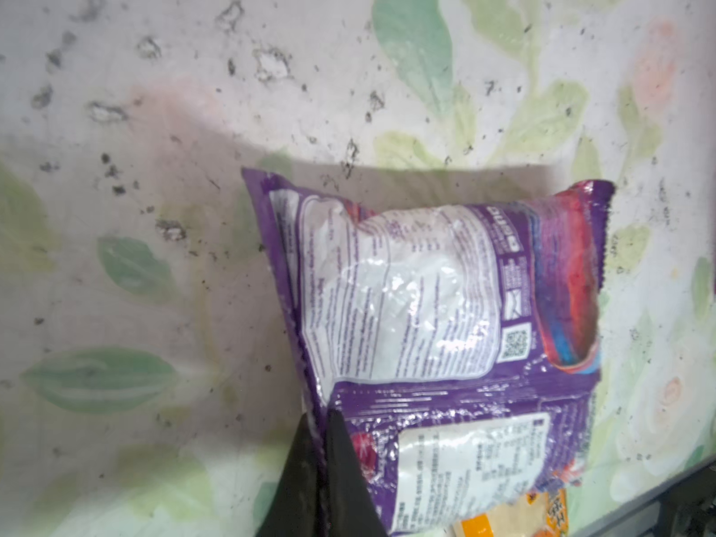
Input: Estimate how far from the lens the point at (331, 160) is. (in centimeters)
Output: 10.0 cm
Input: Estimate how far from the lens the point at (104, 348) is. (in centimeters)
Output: 7.7 cm
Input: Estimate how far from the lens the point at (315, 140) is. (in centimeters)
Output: 9.6 cm
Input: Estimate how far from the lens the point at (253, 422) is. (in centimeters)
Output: 10.2 cm
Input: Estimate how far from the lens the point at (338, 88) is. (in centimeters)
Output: 9.7 cm
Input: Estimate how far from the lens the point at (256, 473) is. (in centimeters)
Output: 10.5 cm
